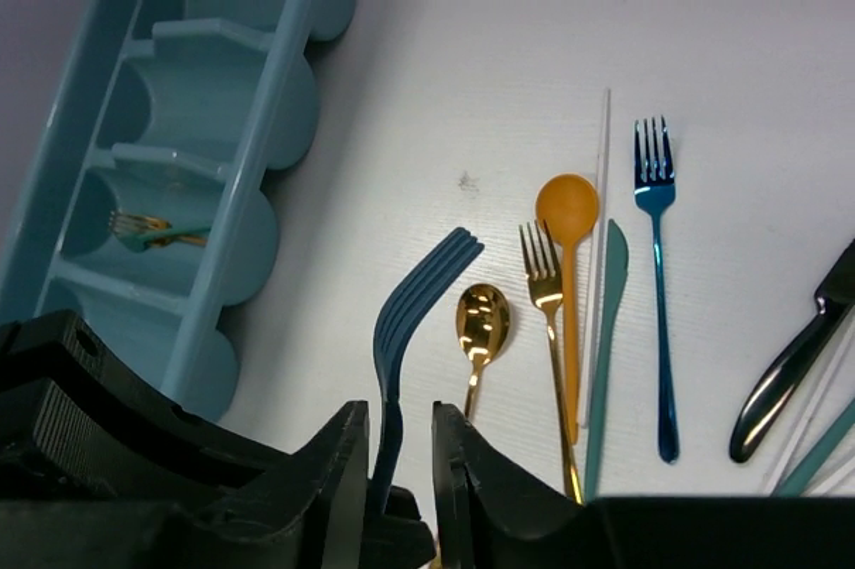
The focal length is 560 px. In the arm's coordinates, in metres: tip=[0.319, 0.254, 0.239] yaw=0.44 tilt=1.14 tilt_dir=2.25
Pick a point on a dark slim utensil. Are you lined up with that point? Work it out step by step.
Dark slim utensil: pixel (834, 297)
Where the gripper would land if lowered vertically: (400, 414)
Error right in the picture ≈ 0.146 m
Error up in the picture ≈ 0.075 m
Picture right, in the arm's axes = (cos(yaw), sin(yaw)) = (cos(0.44), sin(0.44)) = (0.905, 0.426)
Picture up, in the arm's axes = (-sin(yaw), cos(yaw)) = (-0.426, 0.905)
Move = error right × picture right + error up × picture up = 0.146 × (0.905, 0.426) + 0.075 × (-0.426, 0.905) = (0.100, 0.130) m
Goal = tip + move = (0.319, 0.254) + (0.100, 0.130) = (0.419, 0.384) m
Distance to move = √(0.100² + 0.130²) = 0.164 m
Lined up (within 0.02 m)? 0.164 ≥ 0.02, so no
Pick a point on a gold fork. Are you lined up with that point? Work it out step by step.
Gold fork: pixel (539, 254)
Where the gripper would land if lowered vertically: (400, 414)
Error right in the picture ≈ -0.012 m, ignoring height (the point only appears right of the landing spot because of the viewpoint)
Error up in the picture ≈ 0.126 m
Picture right, in the arm's axes = (cos(yaw), sin(yaw)) = (cos(0.44), sin(0.44)) = (0.905, 0.426)
Picture up, in the arm's axes = (-sin(yaw), cos(yaw)) = (-0.426, 0.905)
Move = error right × picture right + error up × picture up = -0.012 × (0.905, 0.426) + 0.126 × (-0.426, 0.905) = (-0.065, 0.109) m
Goal = tip + move = (0.319, 0.254) + (-0.065, 0.109) = (0.254, 0.363) m
Distance to move = √((-0.065)² + 0.109²) = 0.127 m
Lined up (within 0.02 m)? 0.127 ≥ 0.02, so no
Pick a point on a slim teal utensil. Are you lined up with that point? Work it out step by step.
Slim teal utensil: pixel (618, 250)
Where the gripper would land if lowered vertically: (400, 414)
Error right in the picture ≈ 0.038 m
Error up in the picture ≈ 0.121 m
Picture right, in the arm's axes = (cos(yaw), sin(yaw)) = (cos(0.44), sin(0.44)) = (0.905, 0.426)
Picture up, in the arm's axes = (-sin(yaw), cos(yaw)) = (-0.426, 0.905)
Move = error right × picture right + error up × picture up = 0.038 × (0.905, 0.426) + 0.121 × (-0.426, 0.905) = (-0.017, 0.126) m
Goal = tip + move = (0.319, 0.254) + (-0.017, 0.126) = (0.302, 0.380) m
Distance to move = √((-0.017)² + 0.126²) = 0.127 m
Lined up (within 0.02 m)? 0.127 ≥ 0.02, so no
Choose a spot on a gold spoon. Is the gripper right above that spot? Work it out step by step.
Gold spoon: pixel (567, 198)
Where the gripper would land if lowered vertically: (400, 414)
Error right in the picture ≈ 0.011 m
Error up in the picture ≈ 0.157 m
Picture right, in the arm's axes = (cos(yaw), sin(yaw)) = (cos(0.44), sin(0.44)) = (0.905, 0.426)
Picture up, in the arm's axes = (-sin(yaw), cos(yaw)) = (-0.426, 0.905)
Move = error right × picture right + error up × picture up = 0.011 × (0.905, 0.426) + 0.157 × (-0.426, 0.905) = (-0.057, 0.147) m
Goal = tip + move = (0.319, 0.254) + (-0.057, 0.147) = (0.262, 0.401) m
Distance to move = √((-0.057)² + 0.147²) = 0.158 m
Lined up (within 0.02 m)? 0.158 ≥ 0.02, so no
